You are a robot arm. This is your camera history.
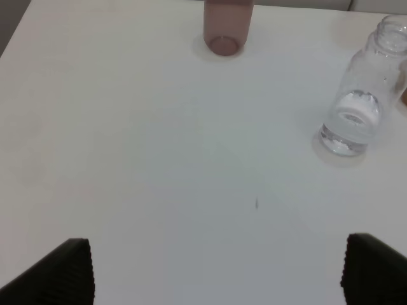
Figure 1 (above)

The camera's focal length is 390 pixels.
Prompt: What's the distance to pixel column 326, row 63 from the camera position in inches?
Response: approx. 22.1 inches

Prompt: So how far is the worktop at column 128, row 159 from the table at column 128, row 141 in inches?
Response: approx. 1.1 inches

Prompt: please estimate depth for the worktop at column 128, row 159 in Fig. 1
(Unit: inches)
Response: approx. 17.0 inches

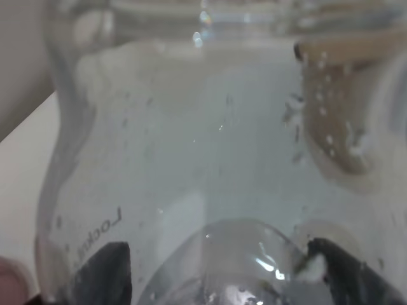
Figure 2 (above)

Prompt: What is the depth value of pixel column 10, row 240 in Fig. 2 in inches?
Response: approx. 10.8 inches

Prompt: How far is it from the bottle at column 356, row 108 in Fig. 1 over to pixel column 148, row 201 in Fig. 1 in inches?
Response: approx. 9.2 inches

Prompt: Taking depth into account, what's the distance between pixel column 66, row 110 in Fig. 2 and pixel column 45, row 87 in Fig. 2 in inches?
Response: approx. 1.4 inches

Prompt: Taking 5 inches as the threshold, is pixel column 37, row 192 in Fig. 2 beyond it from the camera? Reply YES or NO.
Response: YES

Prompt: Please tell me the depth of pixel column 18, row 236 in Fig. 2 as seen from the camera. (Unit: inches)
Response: approx. 10.8 inches

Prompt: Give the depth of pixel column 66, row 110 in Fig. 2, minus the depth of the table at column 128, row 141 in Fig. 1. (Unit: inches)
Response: -5.8 inches

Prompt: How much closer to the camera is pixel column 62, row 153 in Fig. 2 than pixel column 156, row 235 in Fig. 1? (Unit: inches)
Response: 3.4 inches

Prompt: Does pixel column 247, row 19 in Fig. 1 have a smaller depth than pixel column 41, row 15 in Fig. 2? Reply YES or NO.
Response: NO

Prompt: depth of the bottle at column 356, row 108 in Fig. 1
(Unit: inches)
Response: approx. 15.7 inches

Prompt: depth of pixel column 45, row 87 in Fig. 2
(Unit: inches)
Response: approx. 12.6 inches

